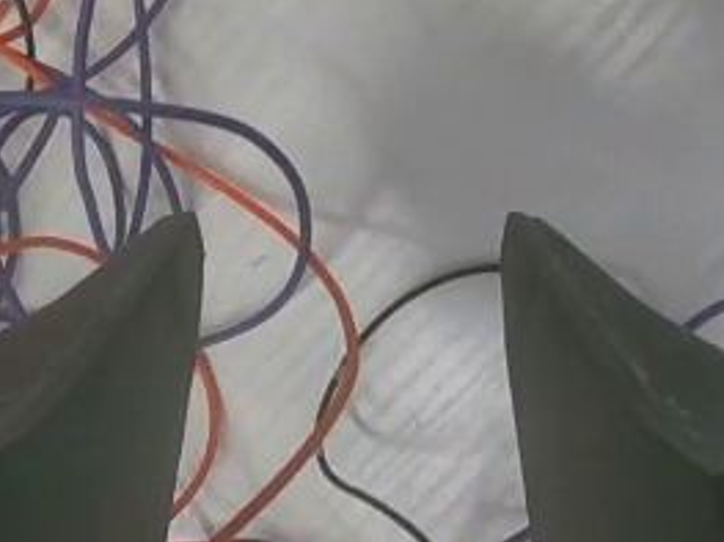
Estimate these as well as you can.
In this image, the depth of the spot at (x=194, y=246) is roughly 143 mm.
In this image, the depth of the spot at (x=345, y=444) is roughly 208 mm.
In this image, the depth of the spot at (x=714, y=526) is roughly 67 mm.
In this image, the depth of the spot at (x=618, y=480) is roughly 91 mm.
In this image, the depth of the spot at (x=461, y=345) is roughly 196 mm.
